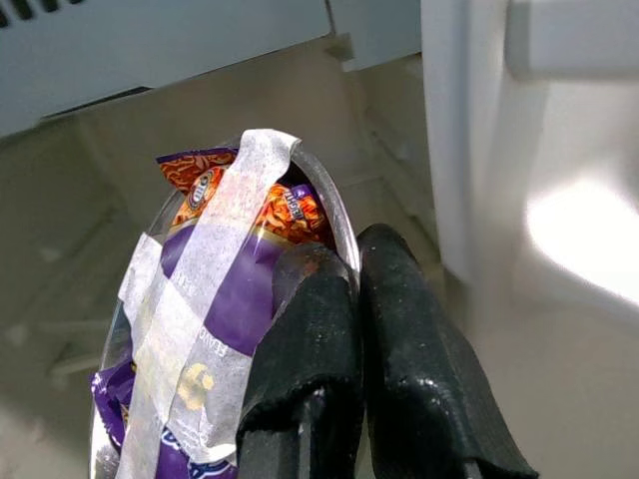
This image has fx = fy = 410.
Who's closer to the camera, the spot at column 425, row 300 or the spot at column 37, row 258?
The nearer one is the spot at column 425, row 300.
Camera-to-spot at column 287, row 220 range? A rough figure will do.
About 12 centimeters from the camera.
Distance of the spot at column 196, row 309 from the lens? A rough figure will do.
About 13 centimeters.
How far off is the spot at column 385, row 299 from the spot at column 37, row 258? A rough figure will do.
approx 43 centimeters
From the camera, how far is the spot at column 232, row 277? A rough figure will do.
Approximately 12 centimeters.
What's the z-distance of the spot at column 133, row 407 from the camera? A rough figure will do.
It's 15 centimeters away.
How far does the camera sit from the spot at column 385, row 299? A rough figure will do.
The depth is 7 centimeters.
Let me check the distance from the spot at column 287, row 220 to the spot at column 133, row 407. A rough figure will do.
Around 10 centimeters, point to point.
